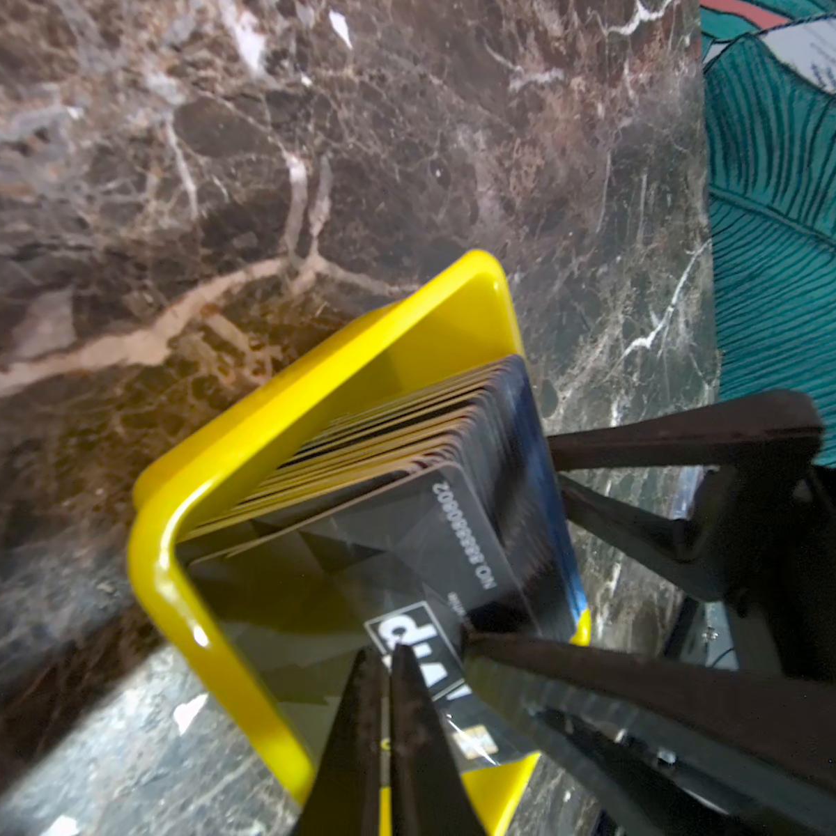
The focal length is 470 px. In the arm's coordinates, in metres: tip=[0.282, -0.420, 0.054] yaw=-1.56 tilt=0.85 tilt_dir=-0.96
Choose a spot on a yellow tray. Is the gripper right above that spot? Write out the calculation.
Yellow tray: at (285, 410)
Going straight down, the gripper lands at: (331, 645)
Offset right in the picture ≈ -0.023 m
Offset up in the picture ≈ 0.050 m
Picture right, in the arm's axes = (cos(yaw), sin(yaw)) = (cos(-1.56), sin(-1.56)) = (0.011, -1.000)
Picture up, in the arm's axes = (-sin(yaw), cos(yaw)) = (1.000, 0.011)
Move = offset right × picture right + offset up × picture up = -0.023 × (0.011, -1.000) + 0.050 × (1.000, 0.011) = (0.050, 0.024) m
New position = tip + move = (0.282, -0.420) + (0.050, 0.024) = (0.332, -0.396) m
Length of the move = √(0.050² + 0.024²) = 0.055 m
Lined up (within 0.02 m)? 0.055 ≥ 0.02, so no
